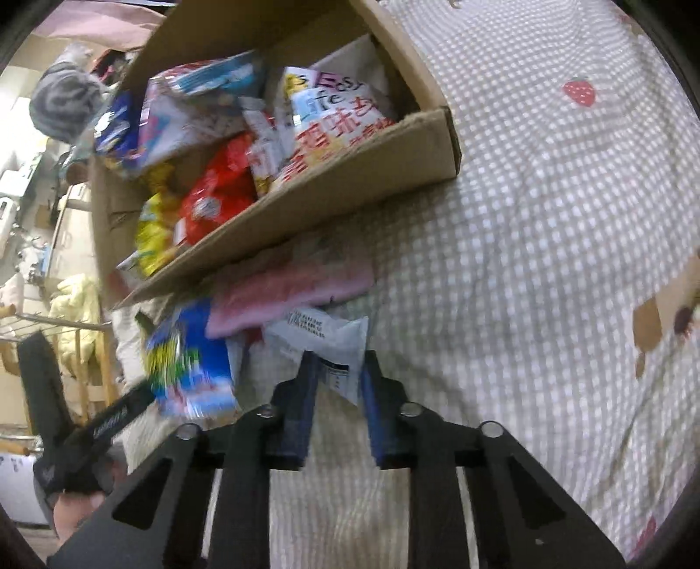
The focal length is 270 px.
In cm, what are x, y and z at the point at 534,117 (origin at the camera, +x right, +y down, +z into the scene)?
(10.1, -9.0, 9.0)

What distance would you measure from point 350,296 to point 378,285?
1.5 centimetres

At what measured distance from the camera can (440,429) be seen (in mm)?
67

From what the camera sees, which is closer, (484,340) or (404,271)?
(484,340)

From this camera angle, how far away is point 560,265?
0.269ft

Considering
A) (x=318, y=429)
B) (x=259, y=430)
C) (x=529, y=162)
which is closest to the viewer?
(x=259, y=430)

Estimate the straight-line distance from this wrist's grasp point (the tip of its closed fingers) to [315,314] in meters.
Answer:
0.028

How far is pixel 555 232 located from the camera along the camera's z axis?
84 millimetres

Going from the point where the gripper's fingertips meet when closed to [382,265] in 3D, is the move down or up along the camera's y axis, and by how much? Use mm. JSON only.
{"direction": "up", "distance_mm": 49}

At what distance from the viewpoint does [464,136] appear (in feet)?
0.362

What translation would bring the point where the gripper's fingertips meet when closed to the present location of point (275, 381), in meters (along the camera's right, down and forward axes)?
(-0.039, 0.017, 0.022)

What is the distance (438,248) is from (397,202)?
3.2 cm

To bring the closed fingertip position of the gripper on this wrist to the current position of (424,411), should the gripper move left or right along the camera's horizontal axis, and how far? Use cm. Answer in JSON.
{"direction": "right", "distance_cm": 2.5}

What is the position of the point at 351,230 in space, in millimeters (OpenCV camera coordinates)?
(6, -31, 136)

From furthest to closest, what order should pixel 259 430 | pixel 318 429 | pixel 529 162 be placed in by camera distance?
pixel 318 429, pixel 529 162, pixel 259 430

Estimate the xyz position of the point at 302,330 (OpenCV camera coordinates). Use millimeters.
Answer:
(-19, 20, 136)

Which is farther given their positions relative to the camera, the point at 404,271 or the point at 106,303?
the point at 106,303

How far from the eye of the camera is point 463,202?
0.109m

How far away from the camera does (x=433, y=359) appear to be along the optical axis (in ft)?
0.356

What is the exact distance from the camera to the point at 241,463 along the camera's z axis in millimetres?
56

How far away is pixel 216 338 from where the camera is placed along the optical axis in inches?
5.70

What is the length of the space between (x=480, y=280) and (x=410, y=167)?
54 mm

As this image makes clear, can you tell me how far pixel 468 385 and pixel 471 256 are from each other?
2.15 inches

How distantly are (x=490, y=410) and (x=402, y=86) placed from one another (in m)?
0.170

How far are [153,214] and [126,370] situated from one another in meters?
0.307

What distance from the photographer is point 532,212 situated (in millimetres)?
91
